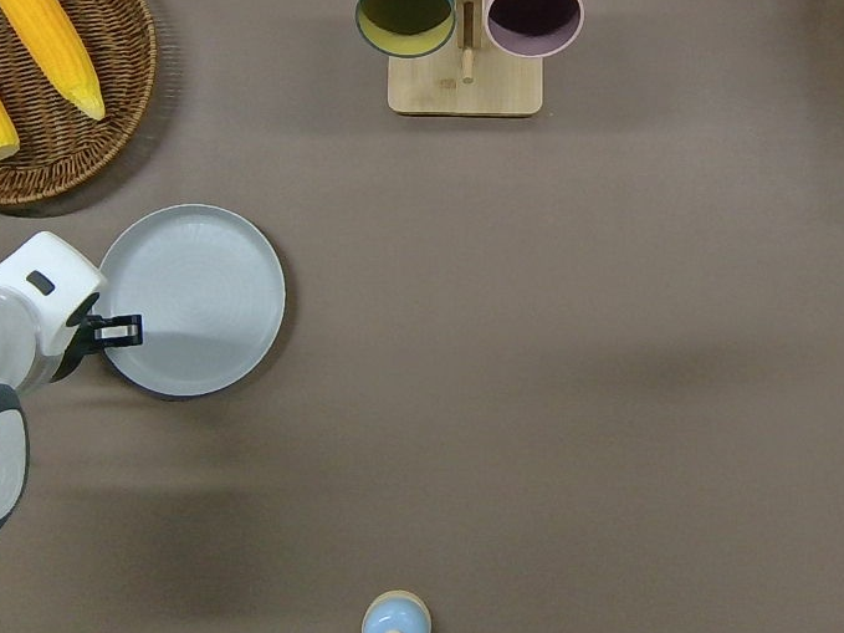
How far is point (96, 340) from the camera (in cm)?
73.1
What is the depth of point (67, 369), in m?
0.70
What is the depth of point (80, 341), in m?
0.71
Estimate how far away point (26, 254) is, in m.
0.65
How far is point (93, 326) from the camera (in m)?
0.73
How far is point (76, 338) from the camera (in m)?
0.70
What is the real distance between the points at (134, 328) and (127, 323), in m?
0.008
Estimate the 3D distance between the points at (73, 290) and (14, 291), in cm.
3.9
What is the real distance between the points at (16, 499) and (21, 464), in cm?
2.2
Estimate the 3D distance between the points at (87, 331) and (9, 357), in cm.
12.4
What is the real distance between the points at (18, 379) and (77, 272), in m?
0.09
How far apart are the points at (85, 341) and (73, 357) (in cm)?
1.8
